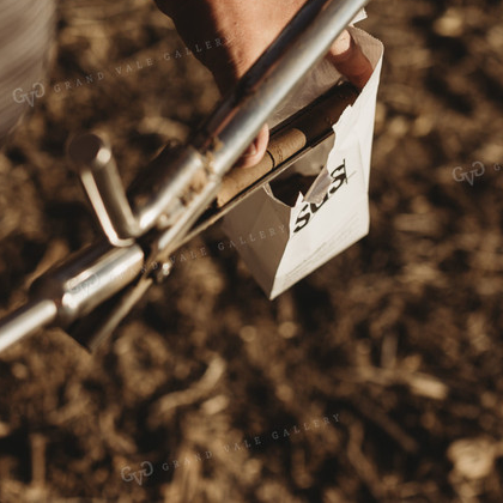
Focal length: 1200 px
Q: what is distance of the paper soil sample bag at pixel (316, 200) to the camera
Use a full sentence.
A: The distance from the camera to the paper soil sample bag at pixel (316, 200) is 66.8 centimeters.
